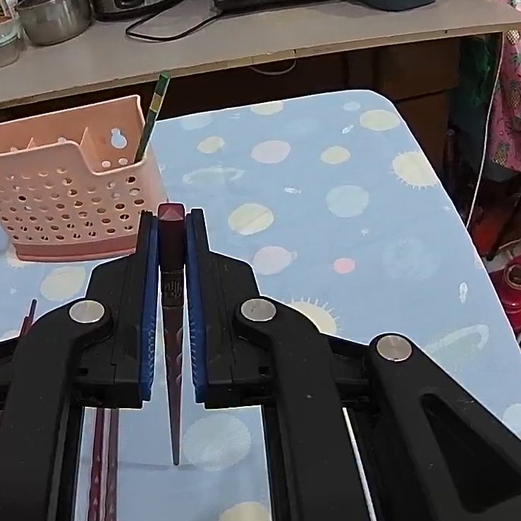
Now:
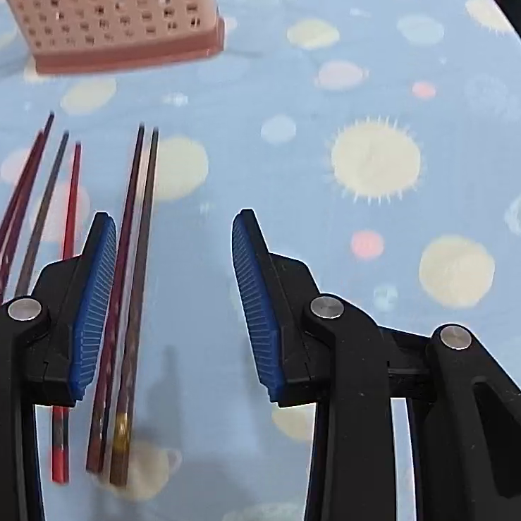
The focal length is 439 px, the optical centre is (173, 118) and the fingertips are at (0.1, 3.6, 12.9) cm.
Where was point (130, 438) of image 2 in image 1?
out of view
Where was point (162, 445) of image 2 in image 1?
out of view
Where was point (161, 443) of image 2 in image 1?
out of view
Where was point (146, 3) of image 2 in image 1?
[104, 211]
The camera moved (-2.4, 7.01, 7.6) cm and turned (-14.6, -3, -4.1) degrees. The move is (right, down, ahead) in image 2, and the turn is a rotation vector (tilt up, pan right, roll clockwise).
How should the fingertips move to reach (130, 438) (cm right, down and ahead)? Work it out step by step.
In image 1: out of view, so can't triangulate
Depth by eye ≈ 17.5 cm
Right of the camera ≈ -2.1 cm
Down from the camera ≈ 15.9 cm
From the fingertips = (right, down, depth) − fingertips = (-2.1, 15.9, 17.5) − (0.1, 3.6, 12.9) = (-2.2, 12.3, 4.6) cm
Would closing now pinch that exact spot? no
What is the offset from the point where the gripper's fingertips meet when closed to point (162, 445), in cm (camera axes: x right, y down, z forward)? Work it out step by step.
In image 1: out of view, so can't triangulate
Depth by eye ≈ 17.0 cm
Right of the camera ≈ -0.5 cm
Down from the camera ≈ 15.9 cm
From the fingertips = (right, down, depth) − fingertips = (-0.5, 15.9, 17.0) − (0.1, 3.6, 12.9) = (-0.6, 12.3, 4.1) cm
Would closing now pinch that exact spot? no
